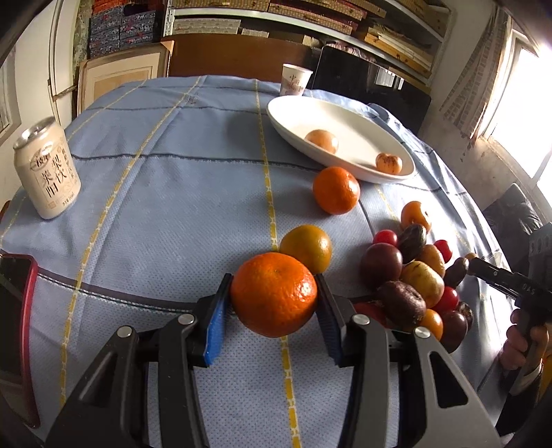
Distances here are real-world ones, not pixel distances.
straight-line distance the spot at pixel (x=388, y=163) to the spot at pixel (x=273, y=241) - 20.9 cm
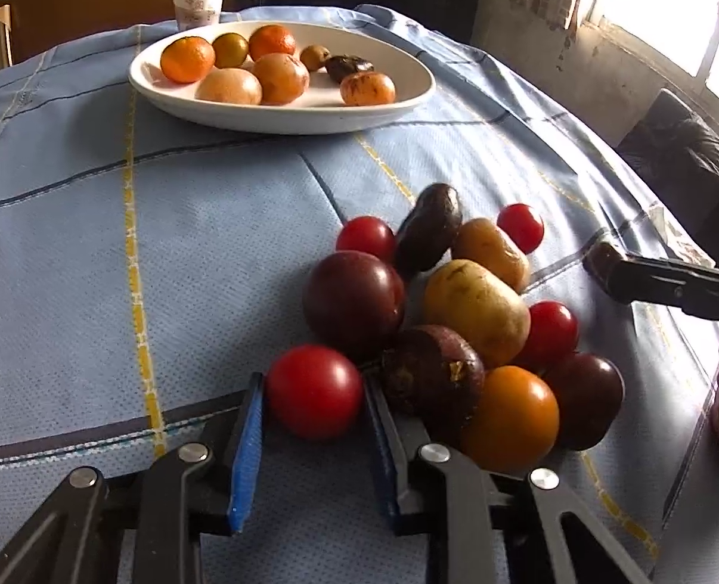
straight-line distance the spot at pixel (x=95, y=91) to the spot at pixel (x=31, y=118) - 7.0 cm
